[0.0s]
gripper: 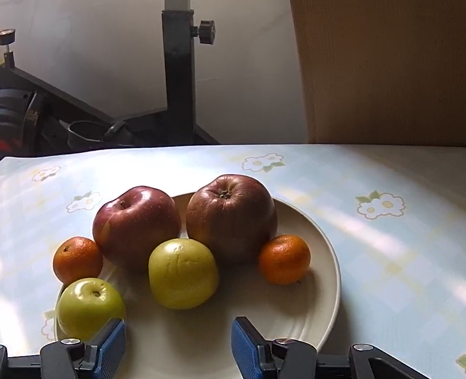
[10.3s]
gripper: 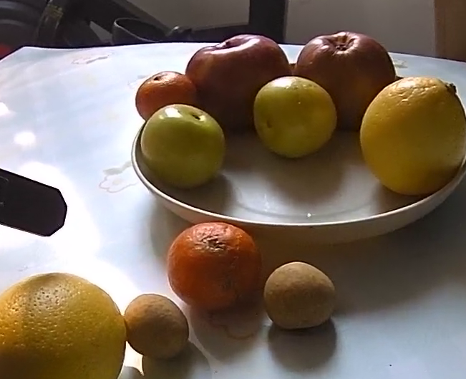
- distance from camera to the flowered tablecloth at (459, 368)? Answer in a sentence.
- It's 191 millimetres away.
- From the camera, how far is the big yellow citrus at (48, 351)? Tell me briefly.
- Somewhere near 163 millimetres.
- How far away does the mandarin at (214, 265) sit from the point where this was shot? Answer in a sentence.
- I'd say 216 millimetres.
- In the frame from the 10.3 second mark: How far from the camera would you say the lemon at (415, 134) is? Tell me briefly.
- 246 millimetres.
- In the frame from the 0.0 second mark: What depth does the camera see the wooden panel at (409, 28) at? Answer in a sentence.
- The camera is 327 millimetres from the wooden panel at (409, 28).
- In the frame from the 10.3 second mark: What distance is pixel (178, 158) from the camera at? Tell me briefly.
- Approximately 286 millimetres.
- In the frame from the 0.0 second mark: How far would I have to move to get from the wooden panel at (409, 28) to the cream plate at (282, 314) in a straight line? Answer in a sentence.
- It's about 324 millimetres.
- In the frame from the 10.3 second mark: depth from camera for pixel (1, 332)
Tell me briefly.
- Roughly 165 millimetres from the viewpoint.
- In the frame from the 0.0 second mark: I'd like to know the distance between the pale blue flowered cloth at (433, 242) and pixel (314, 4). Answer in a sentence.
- My estimate is 259 millimetres.
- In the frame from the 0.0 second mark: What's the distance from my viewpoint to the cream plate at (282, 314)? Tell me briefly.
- 220 millimetres, roughly.
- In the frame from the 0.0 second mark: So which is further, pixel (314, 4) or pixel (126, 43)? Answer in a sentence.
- It would be pixel (126, 43).
